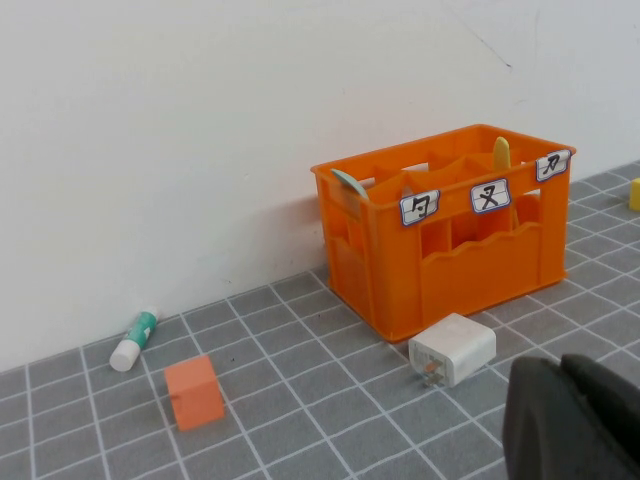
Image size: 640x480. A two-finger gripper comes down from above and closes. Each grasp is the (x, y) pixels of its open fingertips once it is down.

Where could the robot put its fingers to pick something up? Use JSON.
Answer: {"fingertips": [[423, 382], [499, 342]]}

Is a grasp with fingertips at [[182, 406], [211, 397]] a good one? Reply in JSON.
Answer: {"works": false, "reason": "too_narrow"}

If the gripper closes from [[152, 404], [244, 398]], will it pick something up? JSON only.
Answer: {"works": true}

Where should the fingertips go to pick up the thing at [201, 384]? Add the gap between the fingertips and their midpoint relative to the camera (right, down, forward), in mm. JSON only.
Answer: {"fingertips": [[160, 414], [232, 390]], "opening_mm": 58, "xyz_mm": [-95, 122, 483]}

